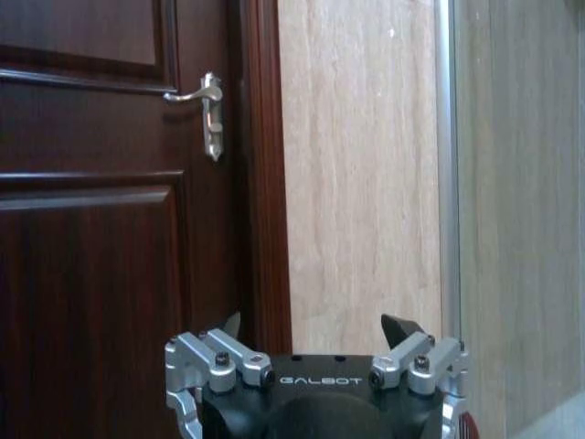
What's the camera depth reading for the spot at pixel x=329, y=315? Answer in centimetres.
Approximately 68.4 centimeters
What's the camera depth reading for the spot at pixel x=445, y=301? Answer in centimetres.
Approximately 82.8 centimeters
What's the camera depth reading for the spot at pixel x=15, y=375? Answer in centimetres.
Approximately 52.3 centimeters
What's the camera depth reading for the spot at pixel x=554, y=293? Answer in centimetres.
Approximately 112.7 centimeters
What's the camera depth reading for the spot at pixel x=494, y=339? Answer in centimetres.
Approximately 94.6 centimeters
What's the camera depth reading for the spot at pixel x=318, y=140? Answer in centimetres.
Approximately 67.0 centimeters
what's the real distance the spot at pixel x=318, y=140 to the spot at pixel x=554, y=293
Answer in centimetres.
Approximately 109.5 centimeters
